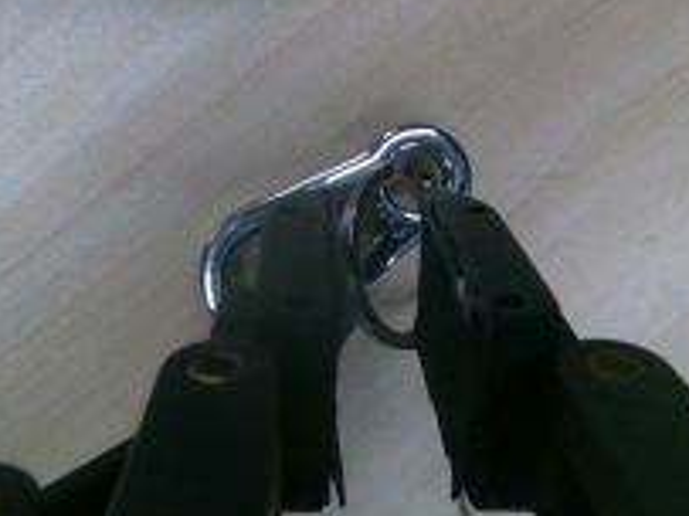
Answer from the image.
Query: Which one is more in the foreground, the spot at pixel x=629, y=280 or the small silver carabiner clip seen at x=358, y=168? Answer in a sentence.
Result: Of the small silver carabiner clip seen at x=358, y=168 and the spot at pixel x=629, y=280, the one nearer the lens is the small silver carabiner clip seen at x=358, y=168.
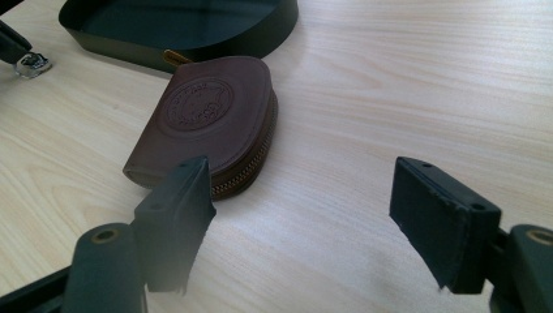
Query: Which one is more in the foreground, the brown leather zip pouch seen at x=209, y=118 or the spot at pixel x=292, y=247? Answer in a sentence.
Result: Of the spot at pixel x=292, y=247 and the brown leather zip pouch seen at x=209, y=118, the one nearer the lens is the spot at pixel x=292, y=247.
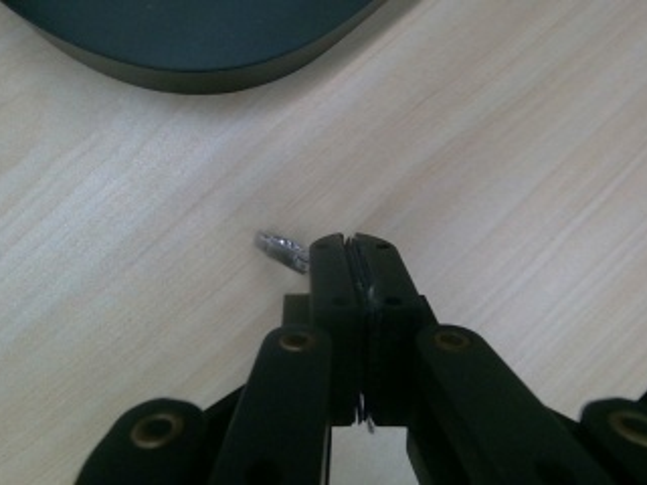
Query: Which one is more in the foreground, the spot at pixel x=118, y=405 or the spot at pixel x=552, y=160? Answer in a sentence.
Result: Of the spot at pixel x=552, y=160 and the spot at pixel x=118, y=405, the one nearer the lens is the spot at pixel x=118, y=405.
